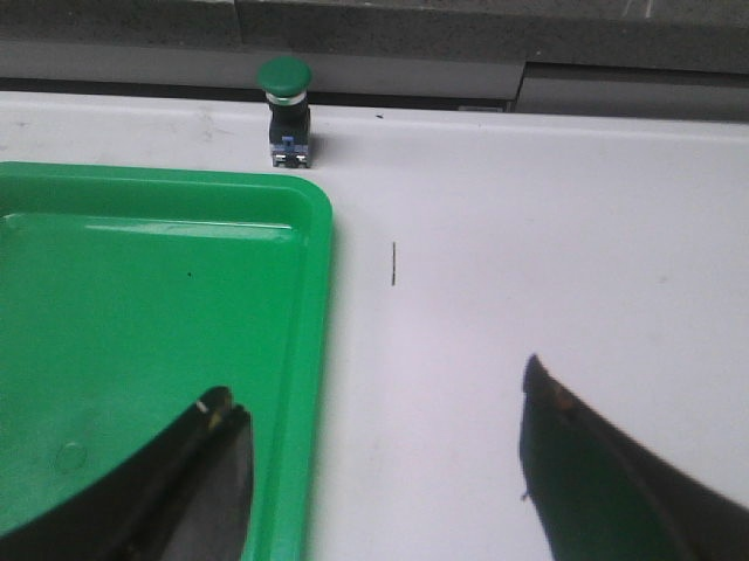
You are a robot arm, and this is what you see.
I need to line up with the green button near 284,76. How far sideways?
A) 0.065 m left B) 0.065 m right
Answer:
A) 0.065 m left
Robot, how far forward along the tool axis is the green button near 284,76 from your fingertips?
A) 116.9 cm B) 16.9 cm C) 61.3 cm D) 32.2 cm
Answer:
D) 32.2 cm
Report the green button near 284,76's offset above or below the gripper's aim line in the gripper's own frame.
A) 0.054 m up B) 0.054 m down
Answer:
A) 0.054 m up
